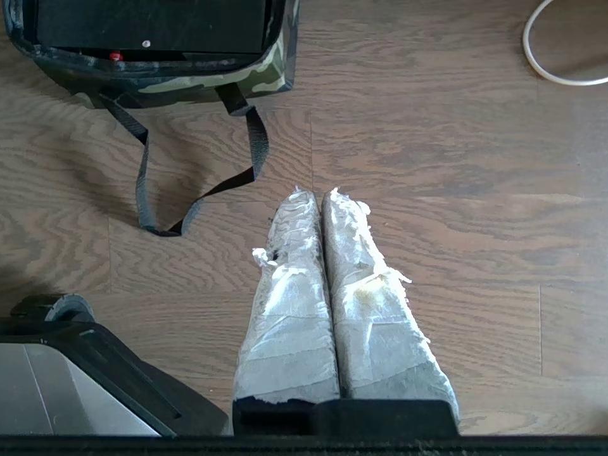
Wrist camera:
What distance is the strap at x=230, y=182 from the camera at? Answer: approx. 570 mm
For the spot at x=379, y=228 and the bag at x=218, y=78, which is farther from the camera? Answer: the spot at x=379, y=228
In this photo, does the spot at x=575, y=191 lie less than 300 mm from the point the shot was taken from? Answer: no
How much deeper does the spot at x=474, y=396 sit in the image than the spot at x=204, y=29? Answer: approx. 142 mm
Say which is more distant from the camera: the spot at x=37, y=308 or the spot at x=498, y=90. Answer: the spot at x=498, y=90
Work out how far the spot at x=544, y=207 is from the camera's viewpoint. Answer: approx. 585 mm
